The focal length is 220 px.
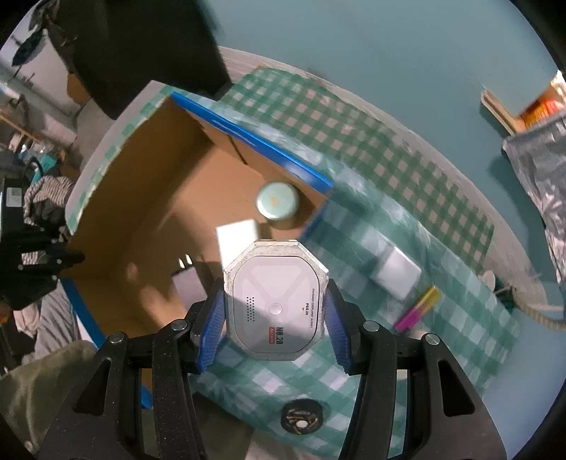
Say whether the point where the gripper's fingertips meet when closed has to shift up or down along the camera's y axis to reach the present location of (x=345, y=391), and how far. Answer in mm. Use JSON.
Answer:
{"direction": "down", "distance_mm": 187}

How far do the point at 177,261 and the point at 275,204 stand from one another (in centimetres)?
16.7

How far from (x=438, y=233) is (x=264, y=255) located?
0.701 metres

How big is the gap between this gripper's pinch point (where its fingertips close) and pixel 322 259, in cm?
14.6

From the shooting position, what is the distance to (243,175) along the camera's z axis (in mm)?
292

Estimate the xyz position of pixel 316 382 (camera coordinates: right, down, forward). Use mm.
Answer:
(56, 205, 236)

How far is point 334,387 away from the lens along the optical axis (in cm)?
23.1

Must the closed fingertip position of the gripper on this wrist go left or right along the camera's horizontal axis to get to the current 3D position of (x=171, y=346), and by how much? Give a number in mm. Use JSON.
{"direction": "left", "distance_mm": 37}

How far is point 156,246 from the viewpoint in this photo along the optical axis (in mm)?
291

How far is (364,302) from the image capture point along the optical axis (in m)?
0.248

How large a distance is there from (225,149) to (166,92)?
0.238 m

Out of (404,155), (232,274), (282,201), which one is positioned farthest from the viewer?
(404,155)

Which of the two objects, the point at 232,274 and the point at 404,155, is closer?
the point at 232,274

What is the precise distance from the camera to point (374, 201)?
0.264 m

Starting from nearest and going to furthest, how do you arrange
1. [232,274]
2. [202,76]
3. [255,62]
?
[232,274] → [255,62] → [202,76]

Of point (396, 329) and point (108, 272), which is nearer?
point (396, 329)

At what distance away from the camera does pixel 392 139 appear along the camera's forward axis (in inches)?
23.25

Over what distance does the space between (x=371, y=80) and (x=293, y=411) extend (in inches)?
31.05

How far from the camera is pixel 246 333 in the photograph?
105mm

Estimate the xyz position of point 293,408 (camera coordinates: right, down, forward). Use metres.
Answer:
(0.025, 0.238, 0.216)

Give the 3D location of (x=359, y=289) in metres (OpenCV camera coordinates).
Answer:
(0.106, 0.075, 0.251)

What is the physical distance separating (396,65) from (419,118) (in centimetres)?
18.2

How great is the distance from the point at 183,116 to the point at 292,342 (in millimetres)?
285

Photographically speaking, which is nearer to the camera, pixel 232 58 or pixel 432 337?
pixel 432 337

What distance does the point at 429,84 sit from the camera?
0.357 metres

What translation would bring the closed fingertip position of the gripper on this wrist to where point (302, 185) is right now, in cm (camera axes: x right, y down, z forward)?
(2.6, -7.9, 7.7)

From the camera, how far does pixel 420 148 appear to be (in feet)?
1.866
